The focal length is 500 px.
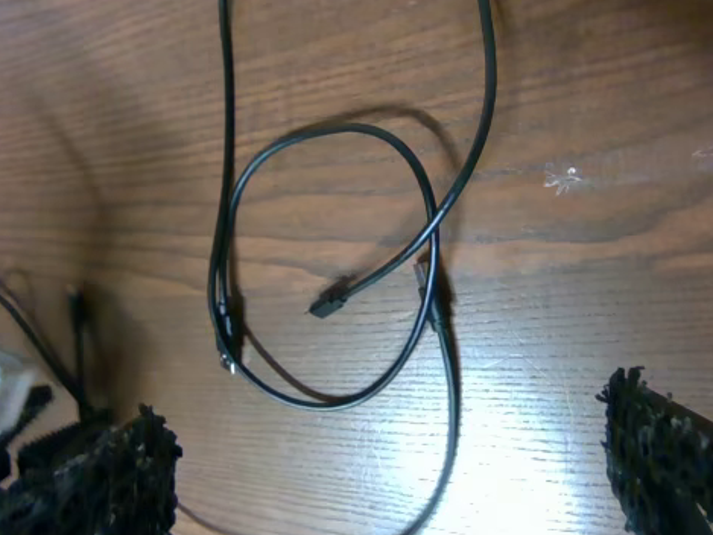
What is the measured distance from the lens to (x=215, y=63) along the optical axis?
278 millimetres

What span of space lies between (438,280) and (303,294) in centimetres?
7.9

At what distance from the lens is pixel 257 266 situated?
11.35 inches

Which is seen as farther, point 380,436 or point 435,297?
point 380,436

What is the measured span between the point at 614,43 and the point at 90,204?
0.320 meters

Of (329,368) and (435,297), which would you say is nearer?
(435,297)

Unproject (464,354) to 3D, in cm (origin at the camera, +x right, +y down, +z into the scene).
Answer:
(5.4, 4.4, 24.7)

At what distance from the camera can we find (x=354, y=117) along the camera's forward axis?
0.250 meters

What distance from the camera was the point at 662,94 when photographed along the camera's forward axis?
0.643 ft

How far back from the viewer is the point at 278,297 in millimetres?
286

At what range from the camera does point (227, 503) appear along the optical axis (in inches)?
12.92

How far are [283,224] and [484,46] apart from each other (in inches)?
5.38

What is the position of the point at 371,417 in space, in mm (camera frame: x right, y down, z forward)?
(9, 83, 274)

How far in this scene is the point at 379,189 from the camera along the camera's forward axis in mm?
251

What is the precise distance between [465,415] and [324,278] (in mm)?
103

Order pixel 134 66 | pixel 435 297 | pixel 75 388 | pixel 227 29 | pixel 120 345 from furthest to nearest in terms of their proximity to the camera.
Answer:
pixel 75 388 > pixel 120 345 > pixel 134 66 > pixel 227 29 > pixel 435 297

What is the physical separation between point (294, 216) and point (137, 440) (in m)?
0.196

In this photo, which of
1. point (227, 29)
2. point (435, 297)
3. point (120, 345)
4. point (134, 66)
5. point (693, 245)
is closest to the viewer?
point (693, 245)

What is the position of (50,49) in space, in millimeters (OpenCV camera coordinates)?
(-201, -144, 327)

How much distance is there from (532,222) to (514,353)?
0.064m

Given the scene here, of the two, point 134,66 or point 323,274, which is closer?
point 323,274

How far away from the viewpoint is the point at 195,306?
1.024ft

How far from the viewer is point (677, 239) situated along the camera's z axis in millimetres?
202
